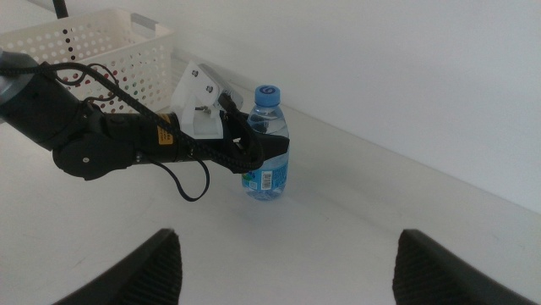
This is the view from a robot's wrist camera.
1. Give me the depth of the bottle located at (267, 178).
50 cm.
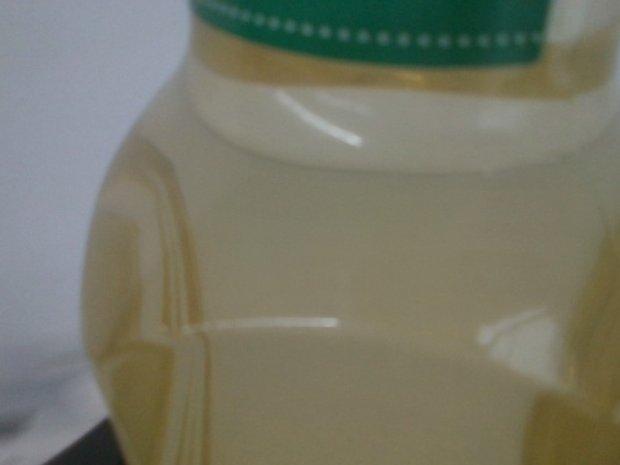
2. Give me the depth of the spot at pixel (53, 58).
31 cm.
